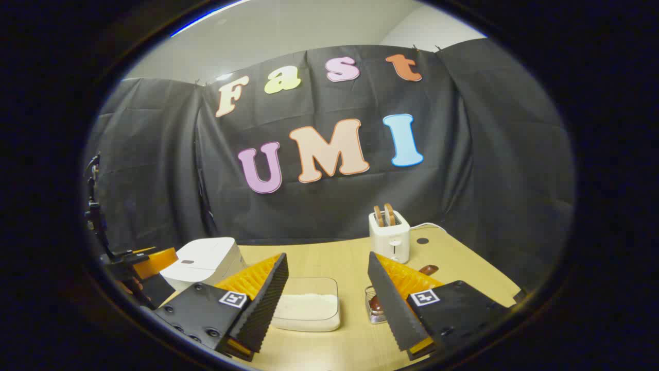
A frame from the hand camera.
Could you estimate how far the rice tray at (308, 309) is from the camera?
Roughly 12.7in
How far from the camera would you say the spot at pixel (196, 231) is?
Roughly 28.9in
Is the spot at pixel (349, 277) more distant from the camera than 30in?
No
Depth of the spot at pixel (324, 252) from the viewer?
Roughly 25.3in
